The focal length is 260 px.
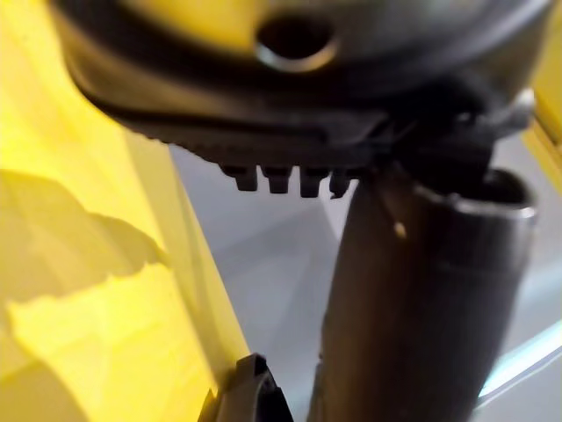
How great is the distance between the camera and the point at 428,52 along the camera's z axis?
0.04 meters

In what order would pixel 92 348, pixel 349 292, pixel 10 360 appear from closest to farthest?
pixel 349 292
pixel 10 360
pixel 92 348

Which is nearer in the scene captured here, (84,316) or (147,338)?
(84,316)

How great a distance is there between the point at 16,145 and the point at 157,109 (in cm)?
15.0

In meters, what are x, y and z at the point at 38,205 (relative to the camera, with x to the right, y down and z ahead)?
(-0.129, -0.010, 0.132)

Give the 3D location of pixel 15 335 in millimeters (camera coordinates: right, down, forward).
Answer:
(-101, 40, 92)

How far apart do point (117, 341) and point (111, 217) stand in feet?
0.30

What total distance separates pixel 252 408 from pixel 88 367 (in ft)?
0.37

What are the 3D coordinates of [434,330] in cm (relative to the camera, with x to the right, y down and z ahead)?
(2.4, 1.8, 4.5)

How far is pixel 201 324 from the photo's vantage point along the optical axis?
0.25 meters

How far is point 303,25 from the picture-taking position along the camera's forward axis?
3.9 cm

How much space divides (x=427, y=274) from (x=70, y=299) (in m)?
0.15

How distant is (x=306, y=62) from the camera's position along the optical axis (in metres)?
0.04

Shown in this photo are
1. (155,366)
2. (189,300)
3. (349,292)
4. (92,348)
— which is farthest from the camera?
(189,300)

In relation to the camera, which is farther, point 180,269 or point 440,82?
point 180,269

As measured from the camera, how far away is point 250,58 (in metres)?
0.04

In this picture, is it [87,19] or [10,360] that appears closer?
[87,19]

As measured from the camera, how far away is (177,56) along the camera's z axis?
41mm

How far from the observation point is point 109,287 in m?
0.15

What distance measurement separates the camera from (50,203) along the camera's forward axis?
5.51 inches

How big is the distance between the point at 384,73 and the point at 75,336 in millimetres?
154

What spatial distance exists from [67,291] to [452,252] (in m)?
0.16

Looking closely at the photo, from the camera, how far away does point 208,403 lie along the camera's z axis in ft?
0.63
